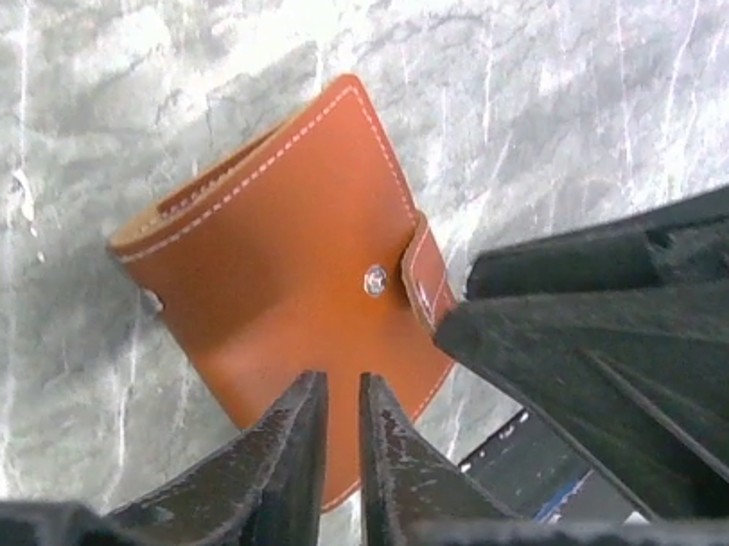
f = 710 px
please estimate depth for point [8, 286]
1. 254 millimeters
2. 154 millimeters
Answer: 2
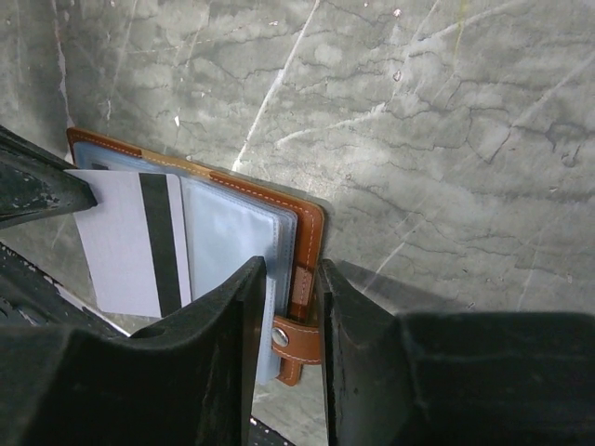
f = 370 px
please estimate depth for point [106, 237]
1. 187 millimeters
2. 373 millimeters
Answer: 1
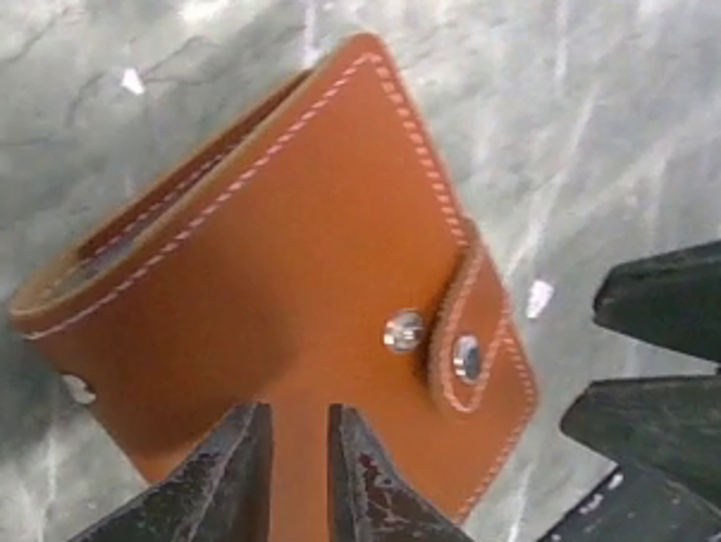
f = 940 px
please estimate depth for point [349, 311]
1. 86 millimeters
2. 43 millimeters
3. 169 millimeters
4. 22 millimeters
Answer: 3
